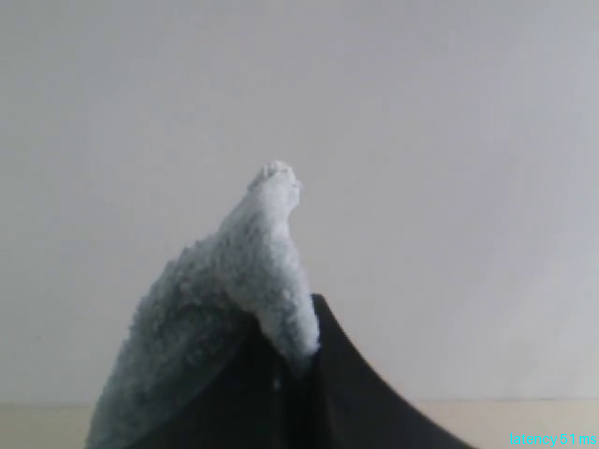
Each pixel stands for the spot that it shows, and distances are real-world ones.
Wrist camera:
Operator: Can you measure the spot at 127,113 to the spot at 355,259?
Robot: 31.0 centimetres.
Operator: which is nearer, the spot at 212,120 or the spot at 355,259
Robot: The spot at 212,120.
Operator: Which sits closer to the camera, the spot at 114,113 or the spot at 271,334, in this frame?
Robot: The spot at 271,334.
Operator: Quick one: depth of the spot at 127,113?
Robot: 47.8 centimetres.
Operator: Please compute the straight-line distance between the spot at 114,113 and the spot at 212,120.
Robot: 9.8 centimetres.
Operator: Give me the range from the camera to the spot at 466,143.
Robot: 53.1 centimetres.
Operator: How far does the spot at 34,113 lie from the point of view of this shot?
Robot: 46.6 centimetres.
